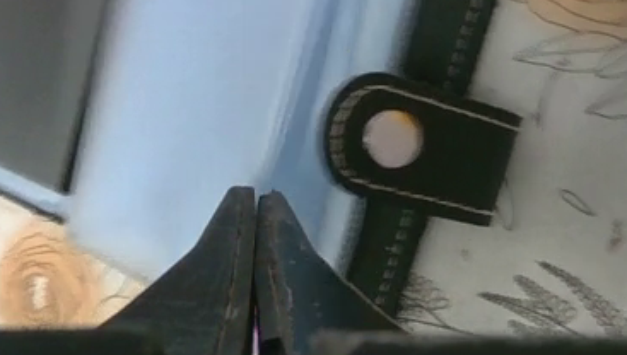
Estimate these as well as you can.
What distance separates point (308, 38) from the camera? Somewhere near 151 mm.
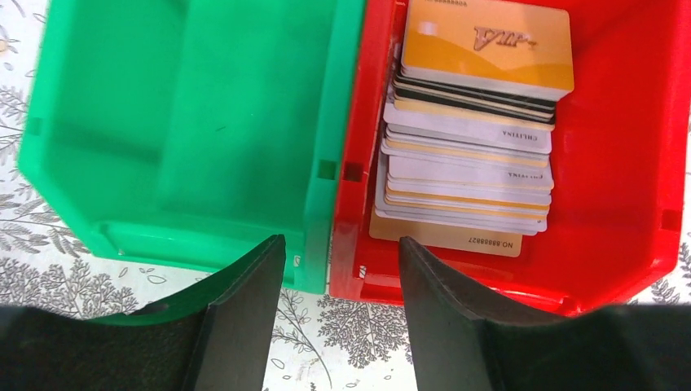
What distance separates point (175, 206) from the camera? Somewhere near 209 mm.
